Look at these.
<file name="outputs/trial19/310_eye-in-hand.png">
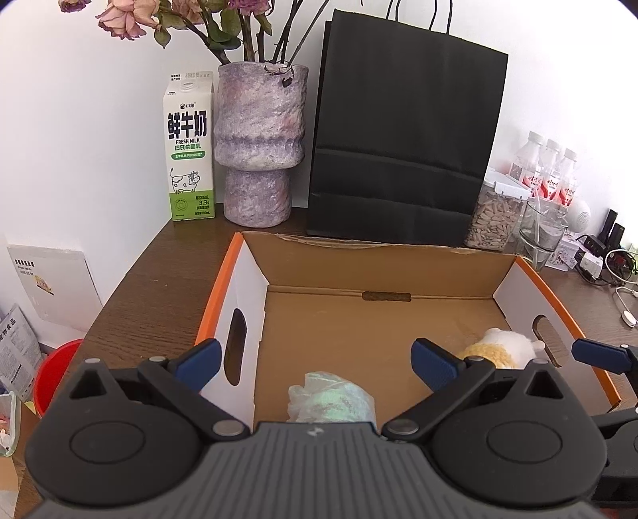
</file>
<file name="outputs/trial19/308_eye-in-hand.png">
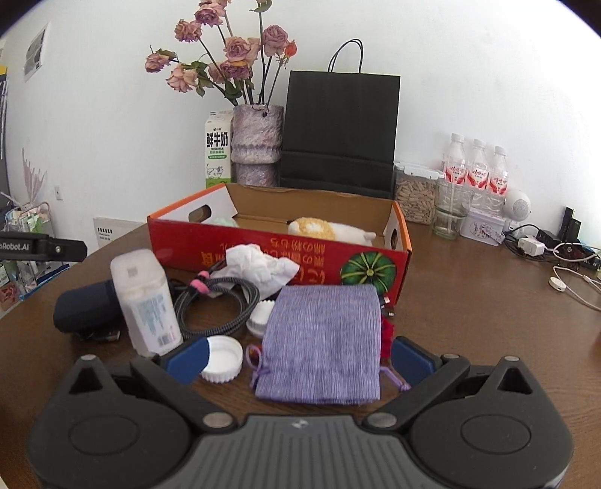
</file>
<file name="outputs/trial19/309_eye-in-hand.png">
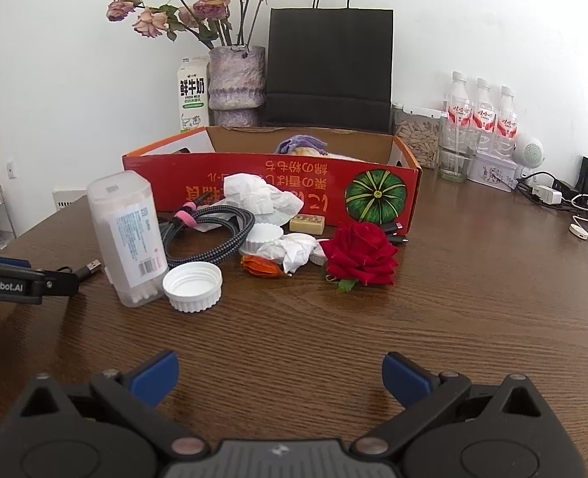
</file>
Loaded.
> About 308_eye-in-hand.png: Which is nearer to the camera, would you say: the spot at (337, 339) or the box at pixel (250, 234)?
The spot at (337, 339)
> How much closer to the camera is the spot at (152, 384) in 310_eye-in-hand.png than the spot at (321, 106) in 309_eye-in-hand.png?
0.525 m
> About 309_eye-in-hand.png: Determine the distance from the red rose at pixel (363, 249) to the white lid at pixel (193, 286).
Approx. 0.119 m
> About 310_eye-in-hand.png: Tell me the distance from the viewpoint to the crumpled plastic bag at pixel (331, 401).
Approx. 0.163 m
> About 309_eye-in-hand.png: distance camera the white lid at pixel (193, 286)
Approx. 0.198 m
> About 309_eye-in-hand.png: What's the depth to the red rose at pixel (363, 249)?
Approx. 0.218 m
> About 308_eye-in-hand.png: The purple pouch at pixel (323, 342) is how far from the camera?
Approx. 0.216 m
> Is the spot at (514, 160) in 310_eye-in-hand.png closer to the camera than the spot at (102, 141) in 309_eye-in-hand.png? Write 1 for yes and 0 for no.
1
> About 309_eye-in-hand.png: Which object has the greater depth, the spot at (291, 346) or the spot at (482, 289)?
The spot at (482, 289)
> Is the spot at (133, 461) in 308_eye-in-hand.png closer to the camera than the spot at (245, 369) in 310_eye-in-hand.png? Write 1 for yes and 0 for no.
1
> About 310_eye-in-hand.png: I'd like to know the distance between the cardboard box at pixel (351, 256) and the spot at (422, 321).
Approx. 0.106 m
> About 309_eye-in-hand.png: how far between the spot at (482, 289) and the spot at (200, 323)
Approx. 0.224 m
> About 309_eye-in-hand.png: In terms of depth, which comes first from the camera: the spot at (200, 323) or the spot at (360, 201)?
The spot at (200, 323)
